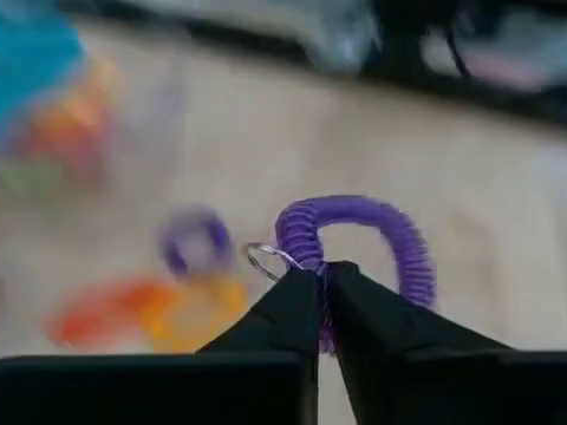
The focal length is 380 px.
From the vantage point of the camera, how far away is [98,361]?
3.3 centimetres

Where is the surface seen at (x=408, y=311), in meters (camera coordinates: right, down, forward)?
(0.023, 0.018, 0.072)

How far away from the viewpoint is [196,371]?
1.32 inches

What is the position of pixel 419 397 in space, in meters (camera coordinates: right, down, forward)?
(0.019, 0.025, 0.053)

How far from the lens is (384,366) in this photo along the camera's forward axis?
0.065 meters

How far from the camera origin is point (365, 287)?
0.085m

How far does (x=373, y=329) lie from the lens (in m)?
0.069

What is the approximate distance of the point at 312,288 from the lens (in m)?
0.086

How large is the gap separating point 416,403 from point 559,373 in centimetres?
2.5

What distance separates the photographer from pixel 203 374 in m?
0.034

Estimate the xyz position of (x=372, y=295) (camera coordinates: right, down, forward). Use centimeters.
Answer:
(1.8, 1.7, 8.0)

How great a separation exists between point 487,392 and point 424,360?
0.051 feet

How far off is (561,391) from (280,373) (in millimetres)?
25

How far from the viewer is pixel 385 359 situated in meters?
0.064

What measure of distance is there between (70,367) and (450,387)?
41 mm

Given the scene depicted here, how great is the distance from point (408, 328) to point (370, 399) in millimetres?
20

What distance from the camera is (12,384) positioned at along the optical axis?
34mm
